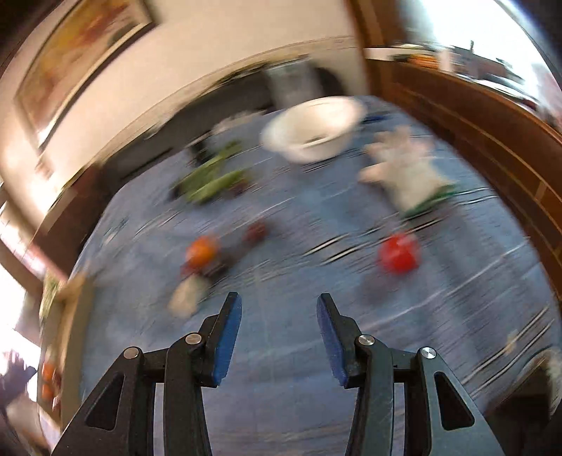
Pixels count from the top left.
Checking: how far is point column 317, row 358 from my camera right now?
137 mm
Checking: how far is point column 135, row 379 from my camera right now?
49 mm
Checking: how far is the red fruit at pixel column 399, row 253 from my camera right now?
146 mm
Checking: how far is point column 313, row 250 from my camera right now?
199 mm
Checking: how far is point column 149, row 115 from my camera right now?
1181 mm
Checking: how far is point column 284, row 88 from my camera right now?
343 mm
